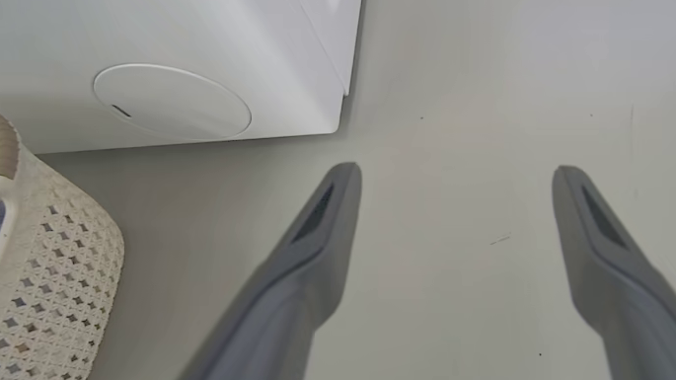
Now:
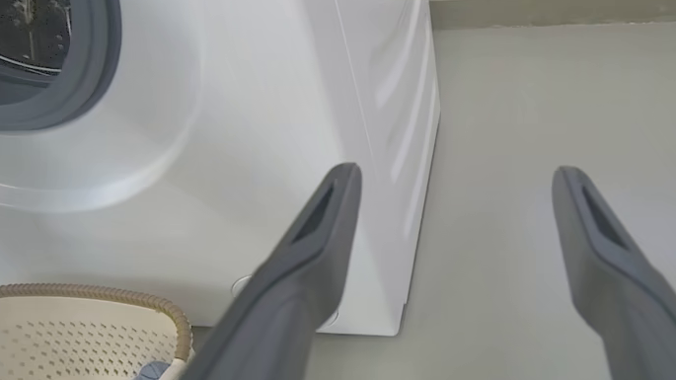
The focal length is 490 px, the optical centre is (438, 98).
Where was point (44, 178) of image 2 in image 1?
out of view
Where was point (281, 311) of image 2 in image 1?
on the gripper
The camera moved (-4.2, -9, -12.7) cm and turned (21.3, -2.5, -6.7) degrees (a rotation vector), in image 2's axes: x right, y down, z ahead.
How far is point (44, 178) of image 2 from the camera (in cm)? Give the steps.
Match in image 1: out of view, so can't triangulate
Estimated depth ~ 42.8 cm
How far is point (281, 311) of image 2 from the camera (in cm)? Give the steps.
Match in image 1: it moves with the camera, so can't triangulate
Estimated depth ~ 6.9 cm
